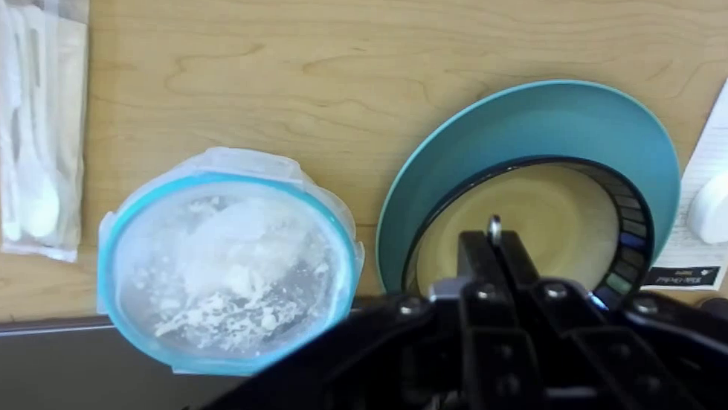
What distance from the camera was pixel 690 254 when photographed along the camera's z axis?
519mm

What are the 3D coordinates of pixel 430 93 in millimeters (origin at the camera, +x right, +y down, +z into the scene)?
(49, -83, 404)

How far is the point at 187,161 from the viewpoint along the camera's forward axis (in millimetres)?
354

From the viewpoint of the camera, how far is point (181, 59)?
1.203ft

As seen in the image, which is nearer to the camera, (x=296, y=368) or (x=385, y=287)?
(x=296, y=368)

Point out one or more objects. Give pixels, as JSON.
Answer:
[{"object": "fork", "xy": [494, 226]}]

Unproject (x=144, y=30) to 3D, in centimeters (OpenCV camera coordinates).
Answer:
(-14.0, -11.1, 35.6)

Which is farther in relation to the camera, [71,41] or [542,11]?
[542,11]

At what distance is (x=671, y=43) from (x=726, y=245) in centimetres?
22.9

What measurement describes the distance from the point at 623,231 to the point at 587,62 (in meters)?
0.138

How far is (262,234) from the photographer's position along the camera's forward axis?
0.355 meters

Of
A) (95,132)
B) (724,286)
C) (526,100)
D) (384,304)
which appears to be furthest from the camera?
(724,286)

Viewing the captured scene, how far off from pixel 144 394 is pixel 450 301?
433mm

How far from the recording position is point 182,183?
31.9cm

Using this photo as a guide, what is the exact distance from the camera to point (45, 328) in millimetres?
439

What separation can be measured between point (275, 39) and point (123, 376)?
30.9 centimetres

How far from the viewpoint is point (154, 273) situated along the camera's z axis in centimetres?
35.2

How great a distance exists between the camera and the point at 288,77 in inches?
15.09
